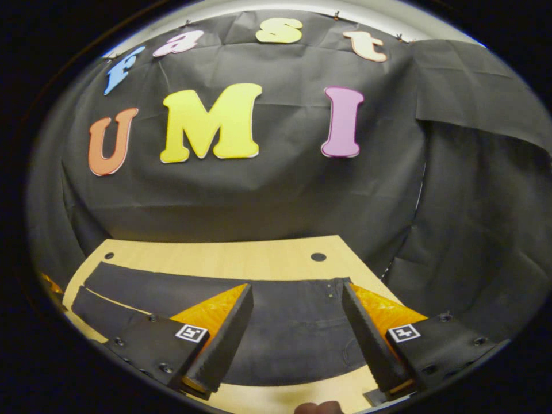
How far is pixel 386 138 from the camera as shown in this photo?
2.055ft

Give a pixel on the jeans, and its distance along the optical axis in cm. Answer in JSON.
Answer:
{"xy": [286, 328], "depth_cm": 30.5}

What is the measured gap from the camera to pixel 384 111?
58.2 cm

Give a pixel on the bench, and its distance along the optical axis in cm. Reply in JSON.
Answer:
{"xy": [228, 258], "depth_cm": 58.8}

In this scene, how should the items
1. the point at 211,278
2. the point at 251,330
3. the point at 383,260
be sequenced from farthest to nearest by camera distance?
the point at 383,260 > the point at 211,278 > the point at 251,330

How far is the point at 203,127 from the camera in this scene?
1.805ft

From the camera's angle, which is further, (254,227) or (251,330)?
(254,227)

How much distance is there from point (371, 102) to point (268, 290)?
0.841 metres

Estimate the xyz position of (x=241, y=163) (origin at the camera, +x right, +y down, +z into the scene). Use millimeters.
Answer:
(-119, -169, 609)

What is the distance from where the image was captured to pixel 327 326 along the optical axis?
297 mm

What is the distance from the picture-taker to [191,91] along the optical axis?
485 millimetres

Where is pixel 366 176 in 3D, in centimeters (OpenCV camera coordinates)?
(36.5, -14.6, 67.9)

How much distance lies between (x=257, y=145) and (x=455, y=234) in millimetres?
985

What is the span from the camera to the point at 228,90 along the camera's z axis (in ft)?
1.672

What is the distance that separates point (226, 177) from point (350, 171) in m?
0.463

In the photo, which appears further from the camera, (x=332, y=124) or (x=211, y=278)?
(x=332, y=124)

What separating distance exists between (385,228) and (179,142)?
966 mm

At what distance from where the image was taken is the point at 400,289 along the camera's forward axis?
31.59 inches

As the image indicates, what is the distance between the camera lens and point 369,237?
2.545 feet
